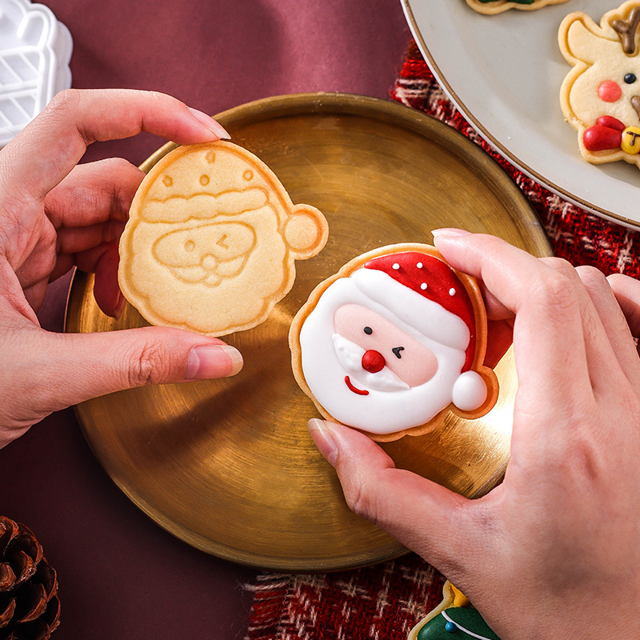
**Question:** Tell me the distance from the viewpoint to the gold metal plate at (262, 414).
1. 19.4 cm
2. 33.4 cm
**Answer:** 2.

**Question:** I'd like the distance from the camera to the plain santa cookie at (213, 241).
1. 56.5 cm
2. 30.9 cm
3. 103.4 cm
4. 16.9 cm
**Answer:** 2.

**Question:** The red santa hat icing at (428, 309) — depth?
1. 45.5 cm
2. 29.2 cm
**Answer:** 2.

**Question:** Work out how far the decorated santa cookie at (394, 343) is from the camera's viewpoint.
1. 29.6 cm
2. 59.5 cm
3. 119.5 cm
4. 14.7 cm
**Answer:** 1.

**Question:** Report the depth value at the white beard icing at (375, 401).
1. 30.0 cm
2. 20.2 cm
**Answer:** 1.

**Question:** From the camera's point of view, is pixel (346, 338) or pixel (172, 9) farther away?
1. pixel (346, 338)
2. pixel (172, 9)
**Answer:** 2.

